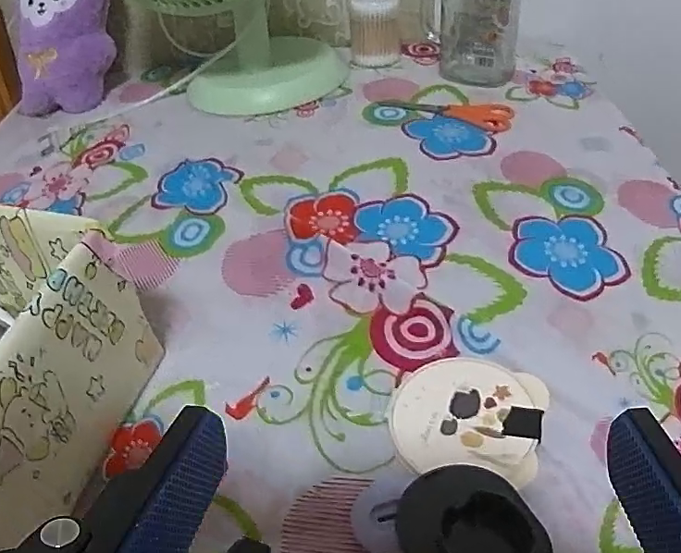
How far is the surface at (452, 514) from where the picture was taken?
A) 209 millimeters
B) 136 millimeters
A
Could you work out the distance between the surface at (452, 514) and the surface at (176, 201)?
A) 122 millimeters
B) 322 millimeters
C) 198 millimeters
B
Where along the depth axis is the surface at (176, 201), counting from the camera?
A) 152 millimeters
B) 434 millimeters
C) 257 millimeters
B
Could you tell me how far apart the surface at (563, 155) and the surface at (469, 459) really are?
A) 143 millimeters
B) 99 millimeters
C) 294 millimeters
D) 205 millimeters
C
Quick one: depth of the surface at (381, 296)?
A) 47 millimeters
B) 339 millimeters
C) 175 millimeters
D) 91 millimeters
B
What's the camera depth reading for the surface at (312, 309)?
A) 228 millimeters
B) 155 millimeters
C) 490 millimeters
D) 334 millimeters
D
